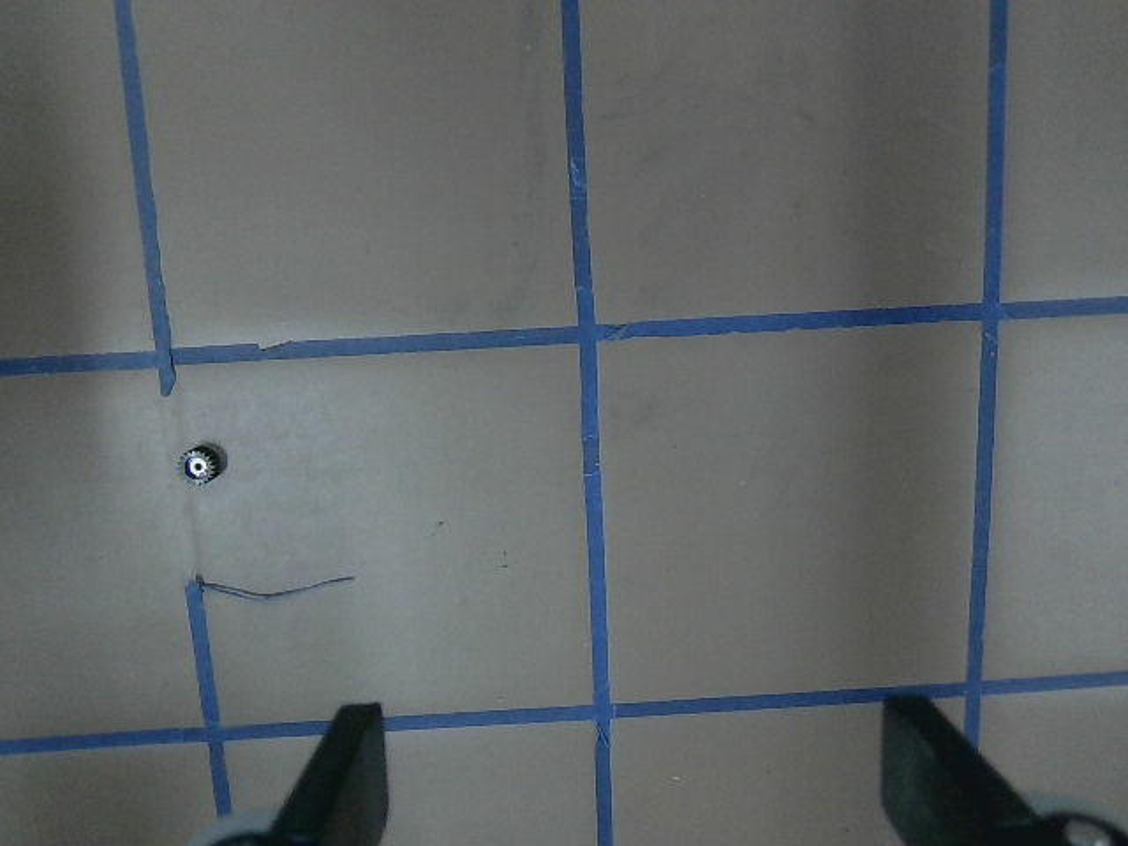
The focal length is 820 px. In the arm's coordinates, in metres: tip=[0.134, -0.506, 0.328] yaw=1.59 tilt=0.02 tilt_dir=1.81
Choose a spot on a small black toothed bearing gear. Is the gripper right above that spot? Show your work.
Small black toothed bearing gear: pixel (205, 459)
Going straight down, the gripper lands at: (580, 459)
Offset right in the image ~ -0.222 m
Offset up in the image ~ 0.006 m
Image right, in the arm's axes = (cos(yaw), sin(yaw)) = (cos(1.59), sin(1.59)) = (-0.019, 1.000)
Image up, in the arm's axes = (-sin(yaw), cos(yaw)) = (-1.000, -0.019)
Move = offset right * image right + offset up * image up = -0.222 * (-0.019, 1.000) + 0.006 * (-1.000, -0.019) = (-0.002, -0.222) m
Target = tip + move = (0.134, -0.506) + (-0.002, -0.222) = (0.132, -0.728) m
Length of the move = sqrt((-0.002)**2 + (-0.222)**2) = 0.222 m
Lined up (within 0.02 m)? 0.222 >= 0.02, so no
